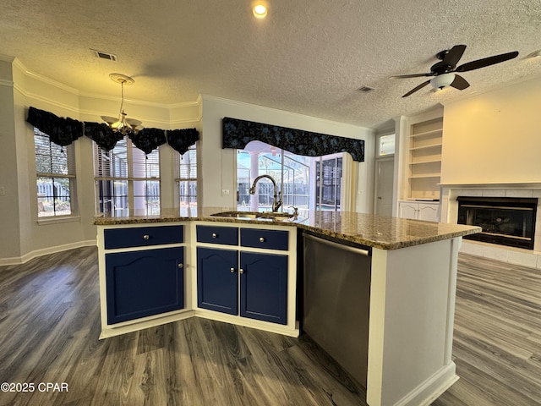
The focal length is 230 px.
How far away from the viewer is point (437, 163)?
205 inches

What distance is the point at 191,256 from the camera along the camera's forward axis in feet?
6.40

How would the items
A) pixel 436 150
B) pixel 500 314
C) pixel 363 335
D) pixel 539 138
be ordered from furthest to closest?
pixel 436 150 > pixel 539 138 > pixel 500 314 > pixel 363 335

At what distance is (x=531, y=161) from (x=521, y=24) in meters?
2.14

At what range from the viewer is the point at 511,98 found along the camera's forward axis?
12.1 ft

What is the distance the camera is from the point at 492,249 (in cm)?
390

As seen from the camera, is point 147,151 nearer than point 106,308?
No

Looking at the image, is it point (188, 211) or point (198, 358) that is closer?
point (198, 358)

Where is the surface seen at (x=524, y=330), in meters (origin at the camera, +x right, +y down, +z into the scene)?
(2.05, 1.03, 1.87)

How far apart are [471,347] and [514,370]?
9.2 inches

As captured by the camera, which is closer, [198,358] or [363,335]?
[363,335]

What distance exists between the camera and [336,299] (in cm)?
139

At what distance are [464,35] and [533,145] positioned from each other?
7.36 feet

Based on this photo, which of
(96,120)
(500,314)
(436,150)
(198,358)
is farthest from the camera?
(436,150)

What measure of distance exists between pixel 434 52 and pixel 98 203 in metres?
5.91

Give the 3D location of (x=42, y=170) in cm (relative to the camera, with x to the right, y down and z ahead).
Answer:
(-381, -54, 388)

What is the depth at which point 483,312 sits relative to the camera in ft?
7.06

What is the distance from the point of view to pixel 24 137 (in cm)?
355

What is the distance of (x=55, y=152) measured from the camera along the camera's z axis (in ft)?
13.2

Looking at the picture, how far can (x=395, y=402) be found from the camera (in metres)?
1.15

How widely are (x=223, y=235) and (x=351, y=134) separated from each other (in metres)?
5.25

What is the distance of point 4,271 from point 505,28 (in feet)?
22.1

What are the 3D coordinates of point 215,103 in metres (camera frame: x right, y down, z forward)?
(-1.04, -1.86, 4.35)
